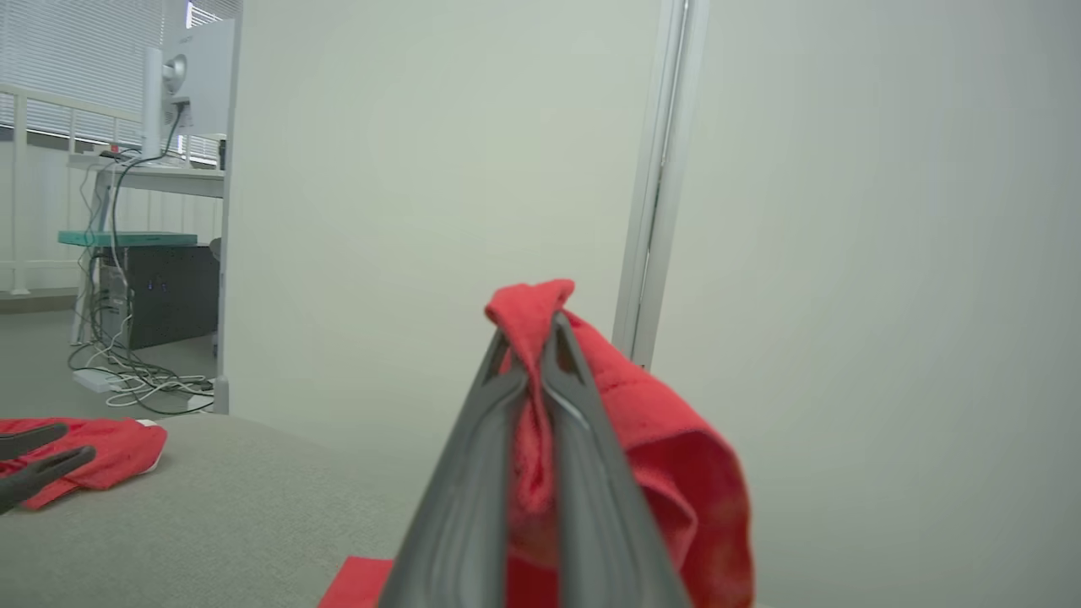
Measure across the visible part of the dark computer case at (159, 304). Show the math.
Physical size ≈ 44.7 cm
Edge pixels: (159, 246), (159, 344)
Size in the image = 344 - 246 = 98 px
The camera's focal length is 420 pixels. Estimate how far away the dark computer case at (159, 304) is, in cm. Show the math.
Distance from the camera = focal length × physical size / size in the image = 420 × 44.7 / 98 = 191.6 cm
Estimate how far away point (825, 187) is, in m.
0.555
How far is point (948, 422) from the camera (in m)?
0.515
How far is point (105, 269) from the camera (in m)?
1.711
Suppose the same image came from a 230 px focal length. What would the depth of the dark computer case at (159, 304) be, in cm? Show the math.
Distance from the camera = focal length × physical size / size in the image = 230 × 44.7 / 98 = 104.9 cm
